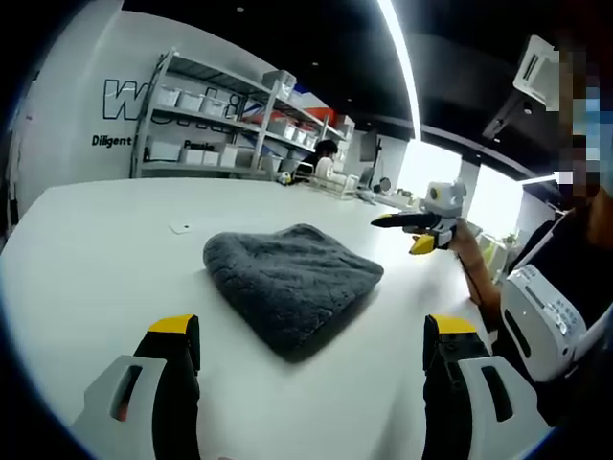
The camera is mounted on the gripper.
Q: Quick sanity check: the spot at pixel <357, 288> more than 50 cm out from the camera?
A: No.
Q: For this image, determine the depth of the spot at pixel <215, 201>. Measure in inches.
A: I'd say 22.6 in.
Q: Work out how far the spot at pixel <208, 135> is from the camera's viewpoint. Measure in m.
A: The spot at pixel <208, 135> sits about 2.354 m away.
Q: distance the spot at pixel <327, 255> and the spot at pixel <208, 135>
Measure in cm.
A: Somewhere around 285.0 cm.
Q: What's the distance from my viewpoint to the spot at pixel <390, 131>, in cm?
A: I'd say 532.5 cm.
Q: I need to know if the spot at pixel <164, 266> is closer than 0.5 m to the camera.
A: Yes.
